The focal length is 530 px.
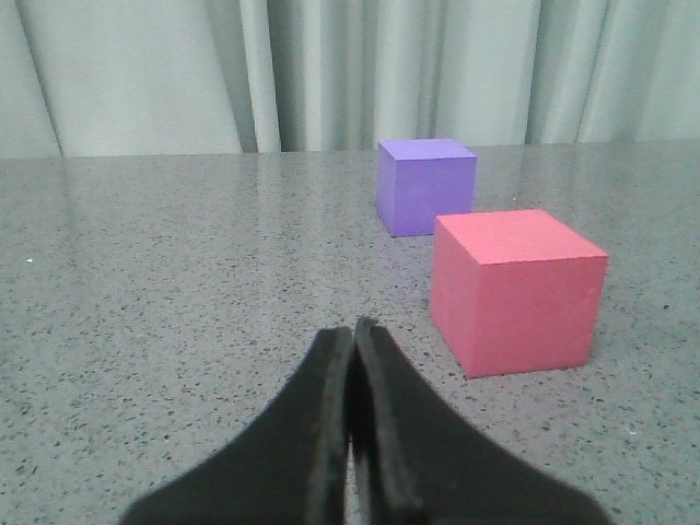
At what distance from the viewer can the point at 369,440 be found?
8.7 centimetres

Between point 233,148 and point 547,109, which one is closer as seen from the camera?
point 233,148

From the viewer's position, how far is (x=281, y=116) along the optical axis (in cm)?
65.8

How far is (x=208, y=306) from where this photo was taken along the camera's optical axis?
1.010ft

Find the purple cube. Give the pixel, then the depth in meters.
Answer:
[426,184], 0.389 meters

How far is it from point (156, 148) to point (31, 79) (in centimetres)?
14.0

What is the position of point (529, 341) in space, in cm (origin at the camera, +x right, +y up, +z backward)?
(8.2, -4.8, -24.7)

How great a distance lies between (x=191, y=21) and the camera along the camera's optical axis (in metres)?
0.572

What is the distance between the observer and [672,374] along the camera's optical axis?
25.3 cm

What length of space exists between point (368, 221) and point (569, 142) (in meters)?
0.387

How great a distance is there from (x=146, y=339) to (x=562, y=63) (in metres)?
0.582

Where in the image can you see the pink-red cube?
(516, 289)

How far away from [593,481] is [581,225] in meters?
0.266

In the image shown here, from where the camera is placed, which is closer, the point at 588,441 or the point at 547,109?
the point at 588,441

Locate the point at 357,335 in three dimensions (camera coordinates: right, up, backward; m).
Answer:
(0.001, -0.021, -0.116)

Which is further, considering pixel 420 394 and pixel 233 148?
pixel 233 148

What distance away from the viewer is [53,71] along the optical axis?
57.6 centimetres

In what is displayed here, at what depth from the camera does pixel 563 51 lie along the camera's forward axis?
64.7cm

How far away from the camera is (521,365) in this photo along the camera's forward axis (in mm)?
252
